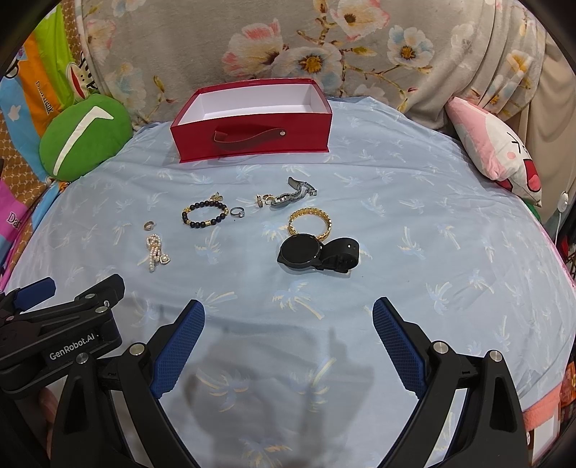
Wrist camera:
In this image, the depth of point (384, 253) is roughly 26.5 cm.
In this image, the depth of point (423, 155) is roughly 47.8 cm.
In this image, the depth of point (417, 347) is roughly 6.9 cm.
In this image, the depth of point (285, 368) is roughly 17.8 cm.
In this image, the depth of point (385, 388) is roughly 16.0 cm.
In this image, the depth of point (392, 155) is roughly 45.9 cm.
